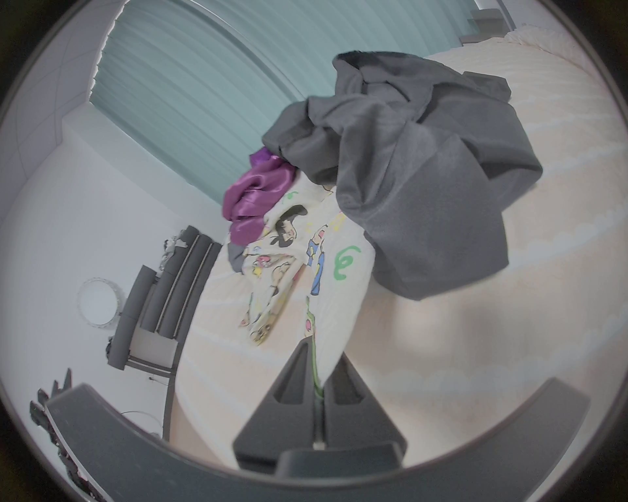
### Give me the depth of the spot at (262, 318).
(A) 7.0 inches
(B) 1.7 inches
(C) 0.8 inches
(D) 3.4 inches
(A)

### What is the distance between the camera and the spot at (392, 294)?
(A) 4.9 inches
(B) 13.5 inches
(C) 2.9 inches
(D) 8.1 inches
(A)

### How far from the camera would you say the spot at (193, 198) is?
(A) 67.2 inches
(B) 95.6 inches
(A)

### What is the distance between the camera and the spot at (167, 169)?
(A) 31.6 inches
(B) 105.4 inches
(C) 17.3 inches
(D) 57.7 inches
(D)

